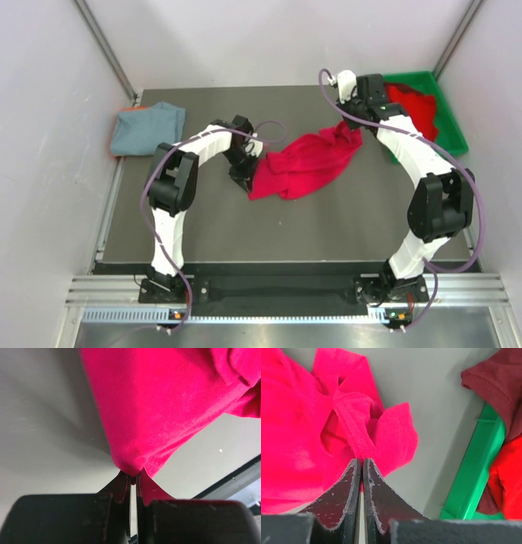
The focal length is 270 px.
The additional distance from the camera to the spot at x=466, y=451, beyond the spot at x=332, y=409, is 8.6 centimeters.
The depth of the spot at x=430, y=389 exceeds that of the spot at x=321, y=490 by 5.4 centimeters.
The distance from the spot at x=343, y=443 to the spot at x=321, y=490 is 5.6 centimeters.
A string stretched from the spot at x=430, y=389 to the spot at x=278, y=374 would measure 18.4 centimeters.
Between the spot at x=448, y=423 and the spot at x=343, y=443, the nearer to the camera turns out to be the spot at x=343, y=443.
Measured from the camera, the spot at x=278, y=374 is 26.5 centimeters away.
